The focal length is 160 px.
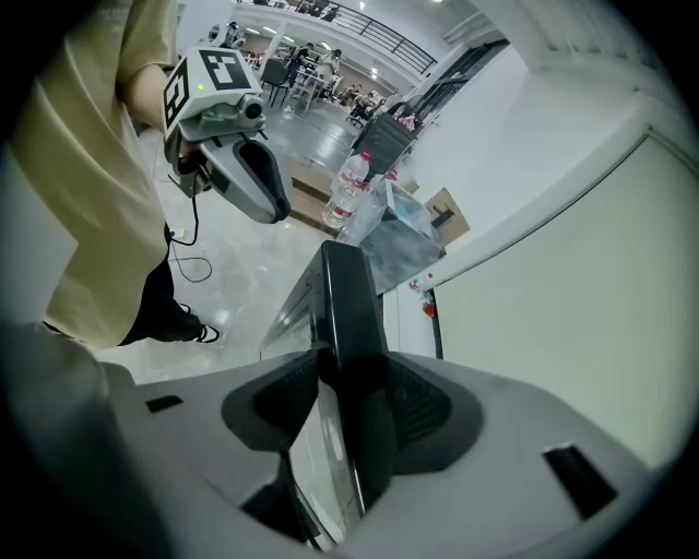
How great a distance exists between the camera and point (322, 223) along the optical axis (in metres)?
1.621

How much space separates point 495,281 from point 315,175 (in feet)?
6.487

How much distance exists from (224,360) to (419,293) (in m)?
1.522

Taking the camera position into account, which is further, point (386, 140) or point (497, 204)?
point (386, 140)

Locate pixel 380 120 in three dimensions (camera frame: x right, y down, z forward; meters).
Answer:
(0.330, -1.733, 1.472)

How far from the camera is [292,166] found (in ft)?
5.218

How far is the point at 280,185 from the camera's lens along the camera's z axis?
0.163 m

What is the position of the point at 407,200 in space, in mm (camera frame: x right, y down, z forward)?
(451, -582, 1227)

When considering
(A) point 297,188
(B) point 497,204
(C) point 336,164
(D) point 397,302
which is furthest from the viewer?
(C) point 336,164

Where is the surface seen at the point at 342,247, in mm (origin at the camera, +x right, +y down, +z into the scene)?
(-7, -20, 126)

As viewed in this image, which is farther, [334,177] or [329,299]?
[334,177]

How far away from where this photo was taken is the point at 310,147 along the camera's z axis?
6.579ft

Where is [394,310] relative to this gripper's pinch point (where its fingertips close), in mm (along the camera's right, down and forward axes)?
(371, 264, 1245)

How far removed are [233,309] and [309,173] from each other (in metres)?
1.598

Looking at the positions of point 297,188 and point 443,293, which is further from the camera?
point 297,188

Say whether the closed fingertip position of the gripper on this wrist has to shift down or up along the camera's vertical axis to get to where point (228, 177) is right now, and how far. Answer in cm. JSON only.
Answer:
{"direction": "up", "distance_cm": 14.0}

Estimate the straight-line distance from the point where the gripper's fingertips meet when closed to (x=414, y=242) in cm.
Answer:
98.9

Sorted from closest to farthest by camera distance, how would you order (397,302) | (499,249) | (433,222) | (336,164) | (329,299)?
1. (329,299)
2. (499,249)
3. (433,222)
4. (397,302)
5. (336,164)

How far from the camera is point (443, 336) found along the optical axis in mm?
1054

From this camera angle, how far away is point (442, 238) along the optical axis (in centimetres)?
111.6

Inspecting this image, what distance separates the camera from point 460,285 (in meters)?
1.093

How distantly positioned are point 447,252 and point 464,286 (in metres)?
0.284

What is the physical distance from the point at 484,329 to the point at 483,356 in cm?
16.5

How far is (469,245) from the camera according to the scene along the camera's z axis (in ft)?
3.029

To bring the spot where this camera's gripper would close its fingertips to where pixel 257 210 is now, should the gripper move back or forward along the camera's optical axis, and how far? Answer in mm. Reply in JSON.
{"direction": "forward", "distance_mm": 36}

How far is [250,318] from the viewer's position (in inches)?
38.46

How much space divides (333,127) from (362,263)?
14.491ft
